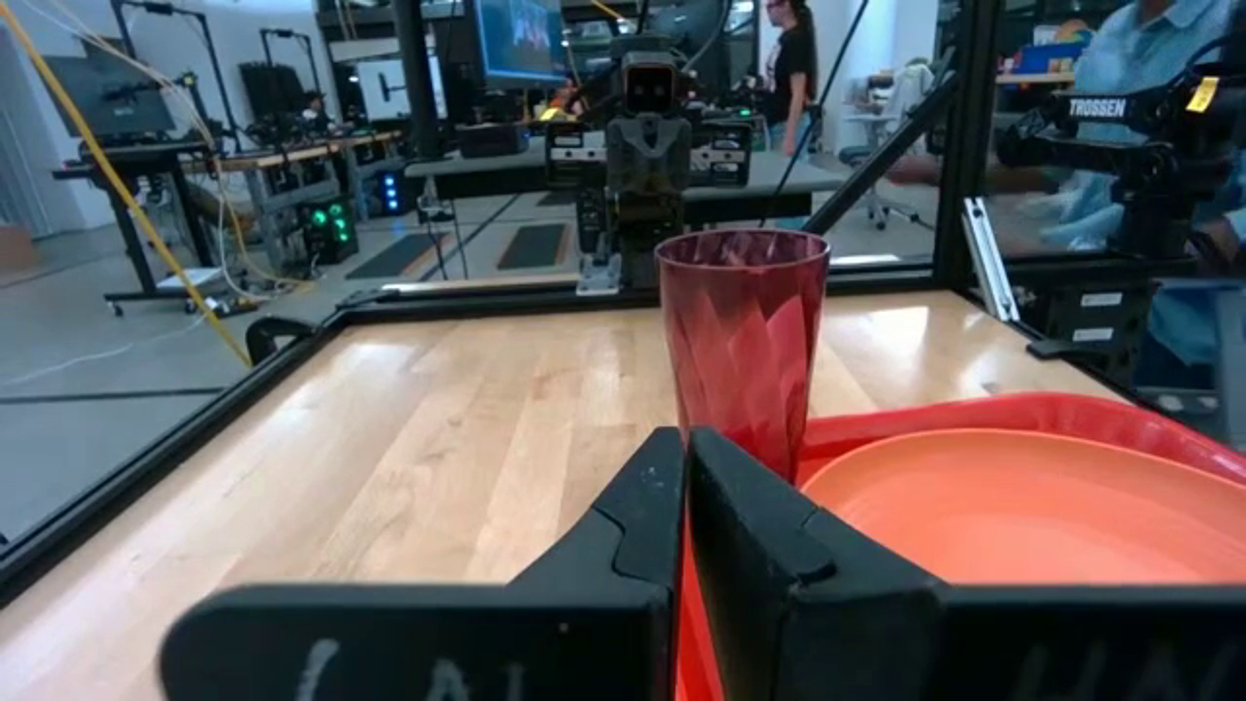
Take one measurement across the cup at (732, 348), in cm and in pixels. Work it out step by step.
Actual size ≈ 7.3 cm
Endpoints: (669, 340), (812, 358)
Apparent size = √((812 - 669)² + (358 - 340)²) = 144 px
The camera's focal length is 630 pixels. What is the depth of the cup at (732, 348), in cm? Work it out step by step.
Depth = focal length · actual size / apparent size = 630 · 7.3 / 144 = 31.9 cm
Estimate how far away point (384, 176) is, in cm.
603.0
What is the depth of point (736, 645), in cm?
7.8
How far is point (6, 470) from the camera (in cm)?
238.7
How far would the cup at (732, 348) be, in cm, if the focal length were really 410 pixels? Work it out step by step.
Depth = focal length · actual size / apparent size = 410 · 7.3 / 144 = 20.8 cm
